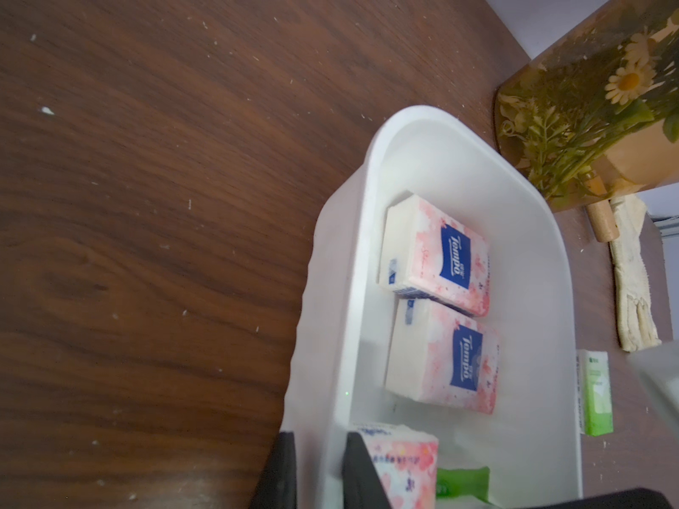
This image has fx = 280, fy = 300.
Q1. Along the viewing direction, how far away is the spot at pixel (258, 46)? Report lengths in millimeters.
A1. 167 mm

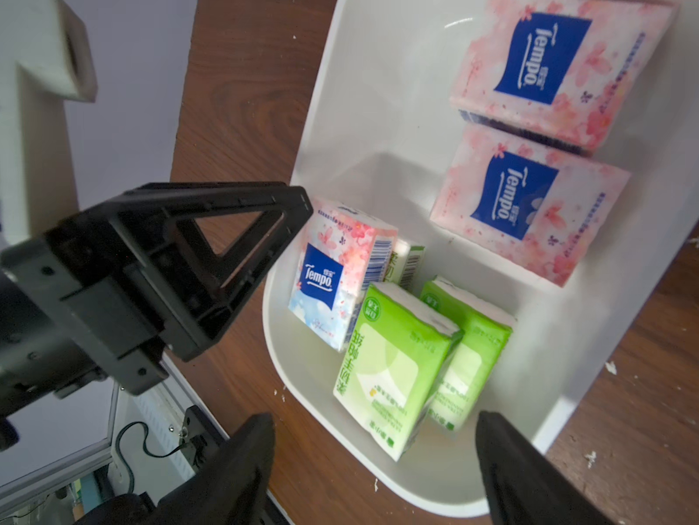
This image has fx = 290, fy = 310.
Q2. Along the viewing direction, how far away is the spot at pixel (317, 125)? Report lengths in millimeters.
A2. 179 mm

